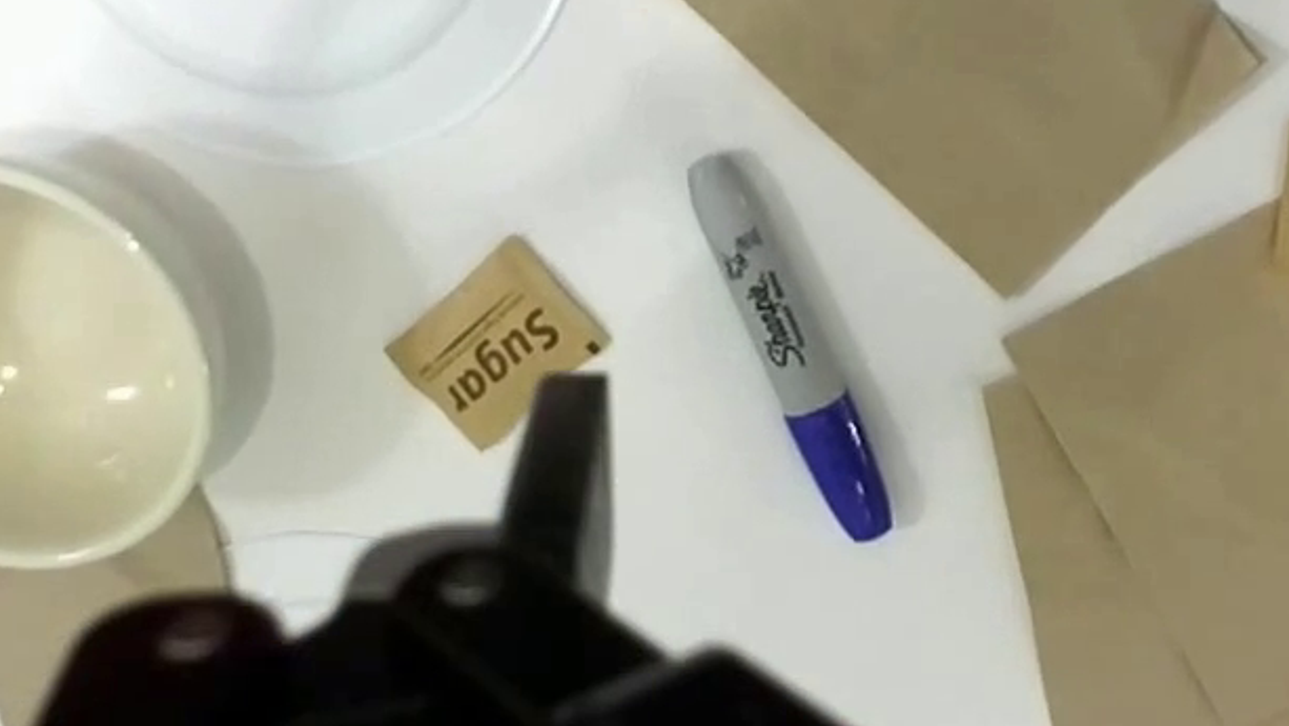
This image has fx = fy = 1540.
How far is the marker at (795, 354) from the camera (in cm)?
50.7
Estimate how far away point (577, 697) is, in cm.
9.7
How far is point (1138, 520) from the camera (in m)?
0.508
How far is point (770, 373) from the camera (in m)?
0.491
